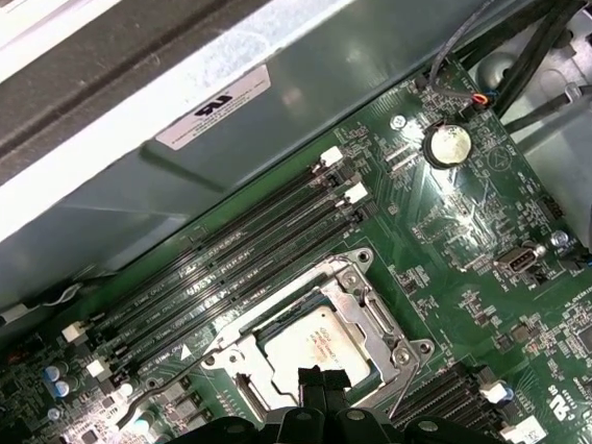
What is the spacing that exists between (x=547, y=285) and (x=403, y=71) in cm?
13.1

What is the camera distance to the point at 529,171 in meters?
0.21

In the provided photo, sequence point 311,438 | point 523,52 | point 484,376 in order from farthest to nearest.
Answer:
1. point 523,52
2. point 484,376
3. point 311,438

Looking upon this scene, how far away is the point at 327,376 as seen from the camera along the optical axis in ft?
0.49

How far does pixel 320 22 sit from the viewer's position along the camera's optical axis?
0.06 m

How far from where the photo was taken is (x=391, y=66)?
17.7 cm

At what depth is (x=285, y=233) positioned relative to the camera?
0.679 feet

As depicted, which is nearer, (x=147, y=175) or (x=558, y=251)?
(x=147, y=175)

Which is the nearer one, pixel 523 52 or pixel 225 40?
pixel 225 40

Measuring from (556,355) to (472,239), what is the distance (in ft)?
0.24

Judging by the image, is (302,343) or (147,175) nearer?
(147,175)

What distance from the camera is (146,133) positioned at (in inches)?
2.41

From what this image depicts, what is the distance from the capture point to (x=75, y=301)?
208mm

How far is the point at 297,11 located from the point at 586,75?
23.1 centimetres

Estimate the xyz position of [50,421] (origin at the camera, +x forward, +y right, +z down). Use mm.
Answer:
(210, -127, 103)

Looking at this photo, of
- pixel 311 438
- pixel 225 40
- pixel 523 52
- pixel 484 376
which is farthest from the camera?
pixel 523 52

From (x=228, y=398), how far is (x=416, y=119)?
171 mm

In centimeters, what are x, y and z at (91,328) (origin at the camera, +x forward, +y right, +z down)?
(20.2, -10.1, 5.3)

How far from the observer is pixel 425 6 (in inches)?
5.06

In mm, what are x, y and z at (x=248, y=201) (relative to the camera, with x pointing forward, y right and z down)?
(208, -24, -10)

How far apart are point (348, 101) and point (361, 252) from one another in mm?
74

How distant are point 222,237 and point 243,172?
0.04 metres

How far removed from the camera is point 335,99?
0.17 meters
